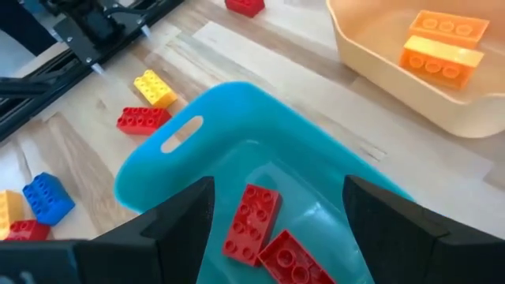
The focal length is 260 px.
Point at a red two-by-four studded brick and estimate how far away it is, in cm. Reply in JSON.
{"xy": [140, 119], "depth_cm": 32.1}
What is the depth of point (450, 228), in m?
0.06
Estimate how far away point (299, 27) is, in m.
0.36
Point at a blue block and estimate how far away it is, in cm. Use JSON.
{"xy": [48, 197], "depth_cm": 29.4}
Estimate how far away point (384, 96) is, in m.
0.27
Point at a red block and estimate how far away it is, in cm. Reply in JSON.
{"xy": [249, 232], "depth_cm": 21.4}
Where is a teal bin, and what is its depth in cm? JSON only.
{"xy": [256, 145], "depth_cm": 27.4}
